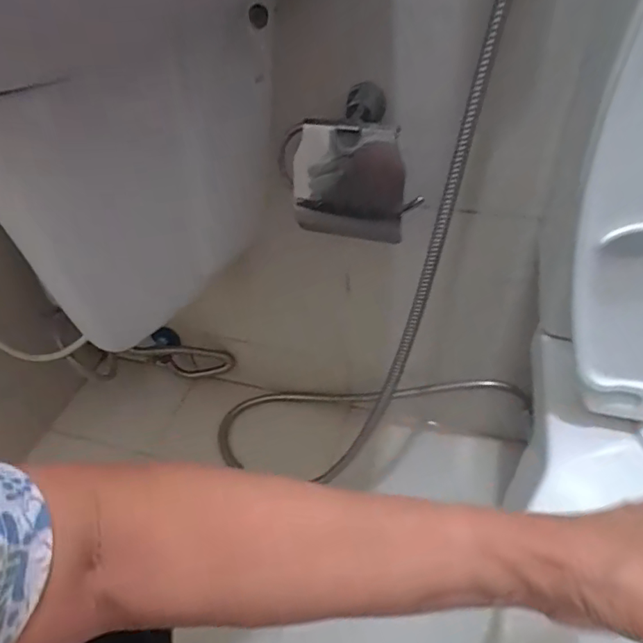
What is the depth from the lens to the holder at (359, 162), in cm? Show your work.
Edges: (348, 93), (400, 242)
True span across the view ~ 16.3 cm
Span in pixels = sqrt((400 - 348)**2 + (242 - 93)**2) = 158 px
Focal length ~ 510 px
Distance from the camera = focal length * true span / span in pixels = 510 * 16.3 / 158 = 52.6 cm
